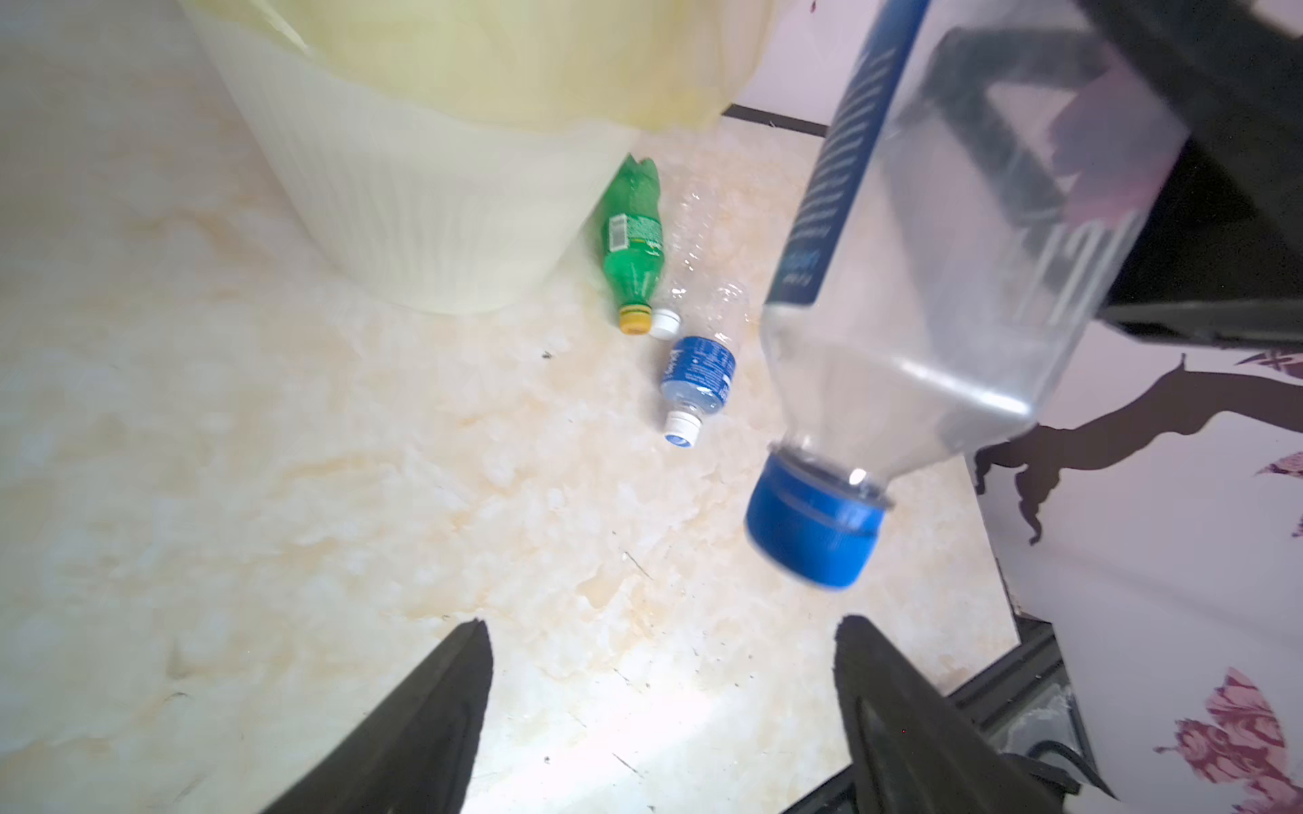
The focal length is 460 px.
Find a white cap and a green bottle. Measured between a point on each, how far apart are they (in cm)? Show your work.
White cap: pixel (681, 422), depth ≈ 40.5 cm
Green bottle: pixel (631, 218), depth ≈ 41.6 cm
Gap in the image plane ≈ 17.9 cm
Depth gap = 41.6 − 40.5 = 1.1 cm
Total distance = √(gap in the image plane² + depth gap²) = √(17.9² + 1.1²) = 17.9 cm
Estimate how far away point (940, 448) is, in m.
0.10
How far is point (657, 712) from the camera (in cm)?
38.0
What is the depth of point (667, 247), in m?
0.50
